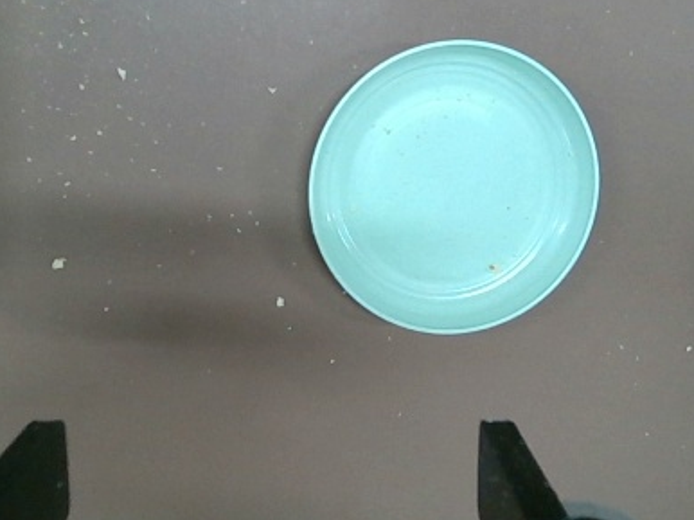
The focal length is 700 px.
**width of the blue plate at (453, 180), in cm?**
20.0cm.

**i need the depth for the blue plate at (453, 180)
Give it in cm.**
48.5cm.

